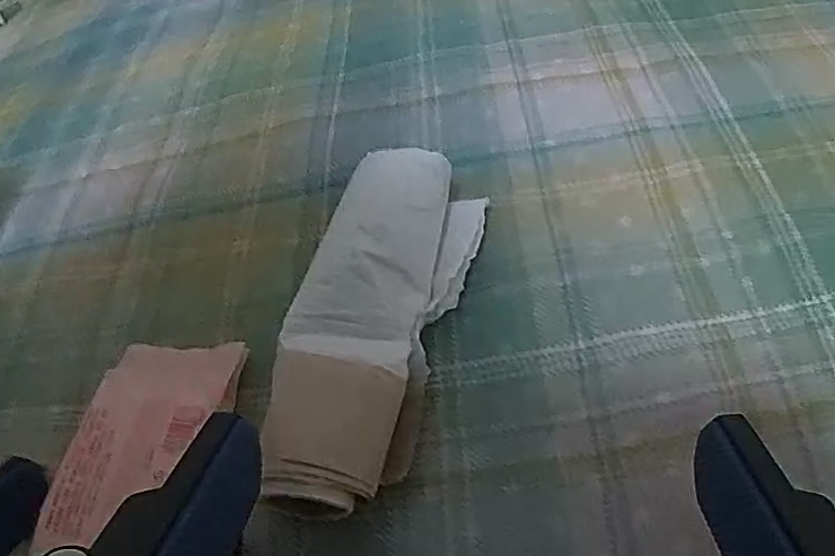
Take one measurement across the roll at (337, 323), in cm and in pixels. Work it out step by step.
Physical size ~ 3.1 cm
Edge pixels: (289, 308), (422, 350)
Apparent size = sqrt((422 - 289)**2 + (350 - 308)**2) = 139 px
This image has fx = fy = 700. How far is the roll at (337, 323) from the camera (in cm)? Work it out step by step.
Distance = focal length * physical size / apparent size = 700 * 3.1 / 139 = 15.6 cm
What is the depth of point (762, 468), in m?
0.09
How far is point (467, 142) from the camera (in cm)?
20.6
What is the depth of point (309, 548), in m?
0.13
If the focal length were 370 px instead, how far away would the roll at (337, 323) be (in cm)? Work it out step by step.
Distance = focal length * physical size / apparent size = 370 * 3.1 / 139 = 8.3 cm
